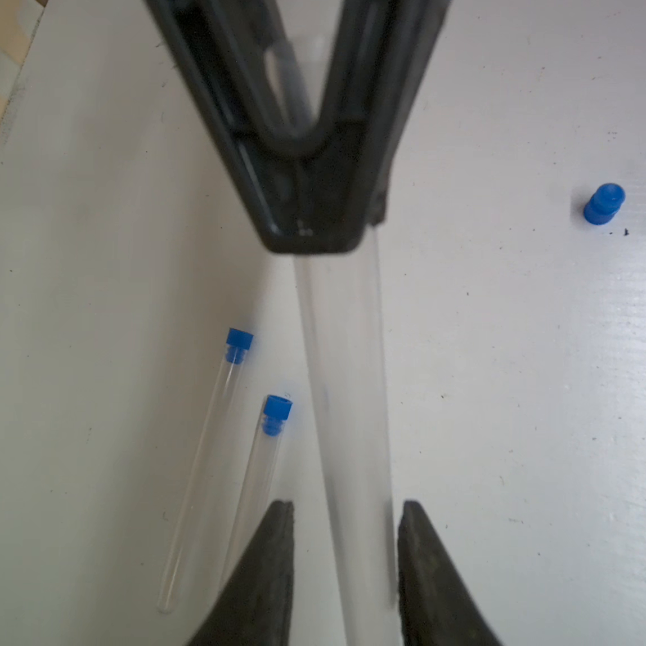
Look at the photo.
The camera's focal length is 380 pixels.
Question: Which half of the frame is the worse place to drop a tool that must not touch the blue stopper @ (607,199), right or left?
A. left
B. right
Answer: B.

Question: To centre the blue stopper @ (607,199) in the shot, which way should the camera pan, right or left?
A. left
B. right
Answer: B.

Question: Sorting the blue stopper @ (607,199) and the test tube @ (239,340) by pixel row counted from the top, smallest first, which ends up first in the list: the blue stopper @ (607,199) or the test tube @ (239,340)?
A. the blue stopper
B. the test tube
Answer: A.

